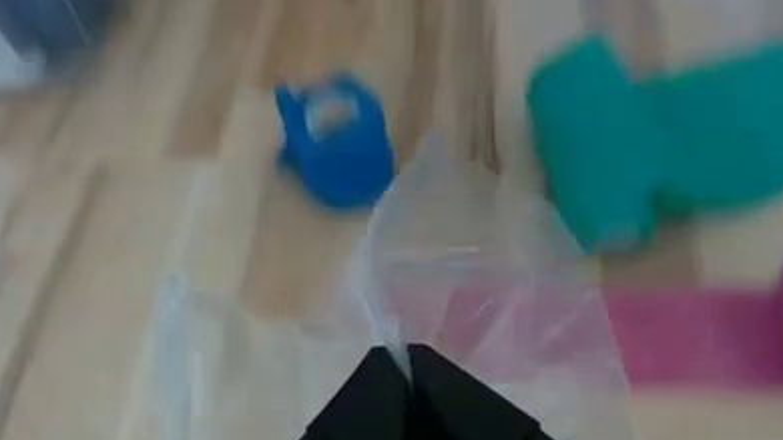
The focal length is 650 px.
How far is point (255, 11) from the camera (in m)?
0.510
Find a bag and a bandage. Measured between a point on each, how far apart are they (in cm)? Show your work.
Bag: pixel (278, 374), depth ≈ 32.4 cm
Bandage: pixel (336, 139), depth ≈ 34.9 cm
Difference in the image plane ≈ 12.5 cm
Depth difference = 34.9 - 32.4 = 2.5 cm
Total distance = √(difference in the image plane² + depth difference²) = √(12.5² + 2.5²) = 12.7 cm
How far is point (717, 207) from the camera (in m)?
0.329
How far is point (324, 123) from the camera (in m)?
0.358
